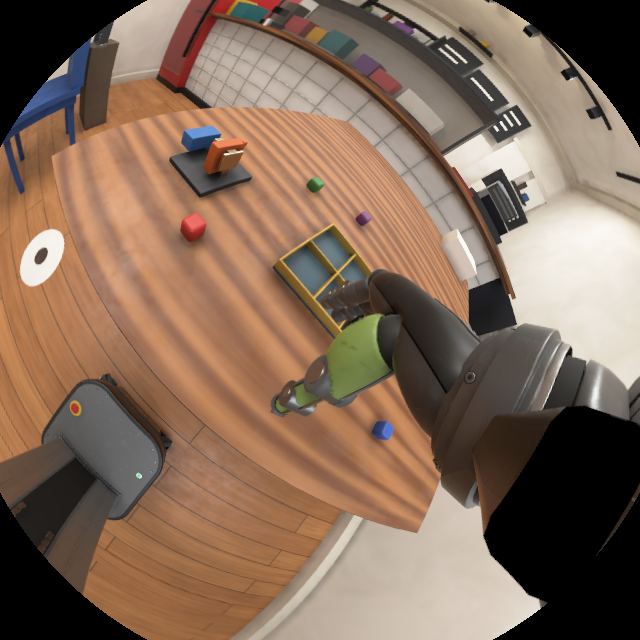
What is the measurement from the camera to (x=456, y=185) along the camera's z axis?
849 millimetres

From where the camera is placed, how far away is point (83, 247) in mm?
133

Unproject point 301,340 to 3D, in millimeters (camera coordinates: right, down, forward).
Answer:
(-24, 26, 282)

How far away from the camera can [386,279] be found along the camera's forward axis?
11.4 cm

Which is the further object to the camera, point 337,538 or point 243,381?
point 337,538

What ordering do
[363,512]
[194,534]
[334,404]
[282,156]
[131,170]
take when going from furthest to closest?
[194,534] → [282,156] → [363,512] → [131,170] → [334,404]

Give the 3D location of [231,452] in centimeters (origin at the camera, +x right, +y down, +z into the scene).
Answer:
(-39.2, 58.8, 79.4)

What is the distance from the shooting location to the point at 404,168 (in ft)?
3.255

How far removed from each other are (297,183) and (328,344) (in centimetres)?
31.4

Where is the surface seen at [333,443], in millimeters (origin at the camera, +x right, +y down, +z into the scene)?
(18, 167, 264)

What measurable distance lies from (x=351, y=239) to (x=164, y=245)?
33.3 cm

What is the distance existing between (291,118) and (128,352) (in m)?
1.041

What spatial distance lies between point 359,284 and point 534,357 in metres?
0.121

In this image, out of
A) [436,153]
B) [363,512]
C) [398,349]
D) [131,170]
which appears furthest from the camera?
[436,153]

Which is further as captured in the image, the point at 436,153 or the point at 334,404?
the point at 436,153

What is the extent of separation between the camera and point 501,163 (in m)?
1.835

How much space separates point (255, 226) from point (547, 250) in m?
2.779

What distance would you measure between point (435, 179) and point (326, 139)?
0.788 meters

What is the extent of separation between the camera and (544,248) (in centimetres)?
138.4

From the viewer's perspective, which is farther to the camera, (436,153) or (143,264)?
(436,153)

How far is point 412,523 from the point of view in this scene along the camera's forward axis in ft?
1.002

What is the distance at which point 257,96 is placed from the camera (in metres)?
0.976

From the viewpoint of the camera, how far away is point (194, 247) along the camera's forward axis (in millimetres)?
225
